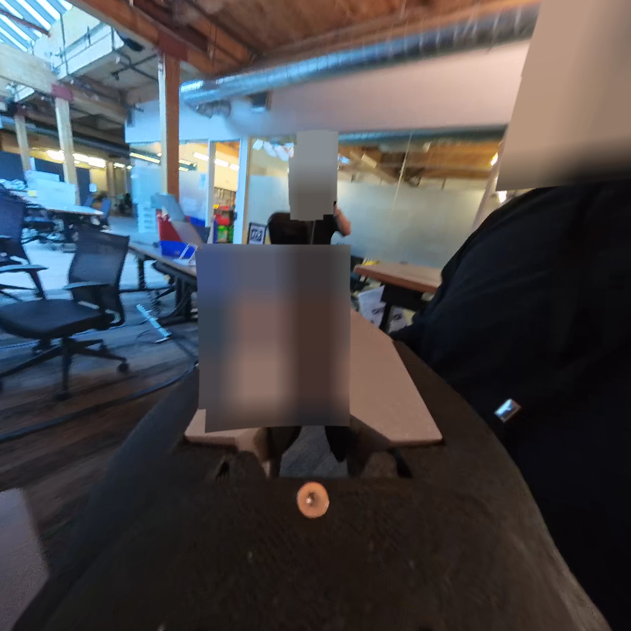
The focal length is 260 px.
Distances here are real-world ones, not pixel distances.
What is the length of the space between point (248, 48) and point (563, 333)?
4.965m

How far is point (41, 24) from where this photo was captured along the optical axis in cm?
441.0

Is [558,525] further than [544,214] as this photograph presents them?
No

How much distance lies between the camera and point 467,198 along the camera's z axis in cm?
279.3

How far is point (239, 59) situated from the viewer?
3.805 meters

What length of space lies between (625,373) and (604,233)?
0.320 ft

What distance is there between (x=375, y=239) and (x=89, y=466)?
3372mm

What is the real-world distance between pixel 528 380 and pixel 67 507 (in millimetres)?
1689

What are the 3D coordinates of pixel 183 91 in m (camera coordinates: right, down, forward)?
(-1.877, -3.173, 3.756)

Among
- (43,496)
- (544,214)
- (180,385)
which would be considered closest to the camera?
(180,385)

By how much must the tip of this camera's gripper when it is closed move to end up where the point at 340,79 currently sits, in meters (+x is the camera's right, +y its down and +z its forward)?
(0.309, -2.928, 3.142)

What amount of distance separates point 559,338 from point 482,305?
0.212 ft

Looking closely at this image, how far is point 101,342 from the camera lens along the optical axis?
2.152 m

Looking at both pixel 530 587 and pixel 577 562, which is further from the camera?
pixel 577 562

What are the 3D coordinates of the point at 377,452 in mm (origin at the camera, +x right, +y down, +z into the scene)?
(15, 33, 64)

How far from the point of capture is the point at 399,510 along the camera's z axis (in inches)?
1.90

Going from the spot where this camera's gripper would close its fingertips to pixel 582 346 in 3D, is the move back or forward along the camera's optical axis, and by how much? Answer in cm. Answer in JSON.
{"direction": "forward", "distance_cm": 2.3}

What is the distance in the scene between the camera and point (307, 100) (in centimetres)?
364.4

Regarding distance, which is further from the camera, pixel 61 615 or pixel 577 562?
pixel 577 562

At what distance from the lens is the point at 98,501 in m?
0.054

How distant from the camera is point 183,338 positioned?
2.610 metres

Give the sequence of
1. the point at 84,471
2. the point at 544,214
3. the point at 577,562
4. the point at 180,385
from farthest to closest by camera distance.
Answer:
the point at 84,471 > the point at 544,214 > the point at 577,562 > the point at 180,385

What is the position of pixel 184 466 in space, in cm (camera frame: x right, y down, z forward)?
(-2.9, 3.3, 5.9)

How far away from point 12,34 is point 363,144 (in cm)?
633.6

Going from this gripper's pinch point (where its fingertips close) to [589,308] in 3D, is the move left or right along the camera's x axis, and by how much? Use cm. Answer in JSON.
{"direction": "right", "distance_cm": 18.3}

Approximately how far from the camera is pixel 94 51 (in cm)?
427.9

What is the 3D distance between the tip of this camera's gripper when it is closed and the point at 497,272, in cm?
19.1
